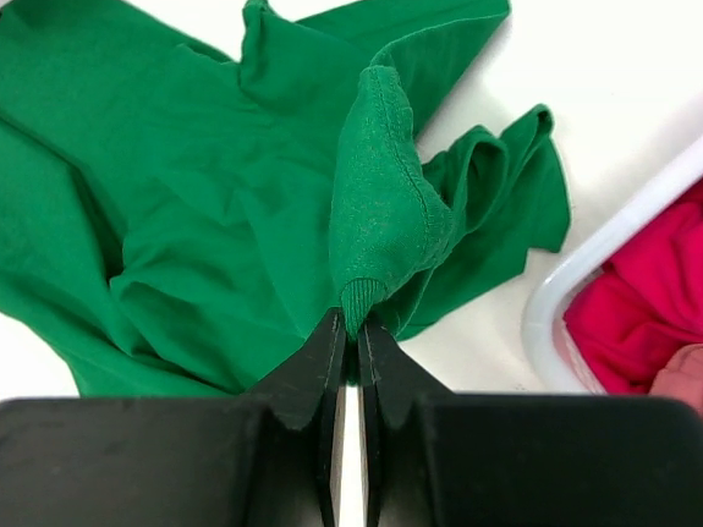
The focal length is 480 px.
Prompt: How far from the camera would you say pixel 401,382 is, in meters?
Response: 0.088 m

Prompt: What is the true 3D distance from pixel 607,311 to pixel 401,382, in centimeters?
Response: 23.7 cm

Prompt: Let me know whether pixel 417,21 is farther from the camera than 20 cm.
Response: yes

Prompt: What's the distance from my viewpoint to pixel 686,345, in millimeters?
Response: 275 mm

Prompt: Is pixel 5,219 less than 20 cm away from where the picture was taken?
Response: no

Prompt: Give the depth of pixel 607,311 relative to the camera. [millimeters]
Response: 279 mm

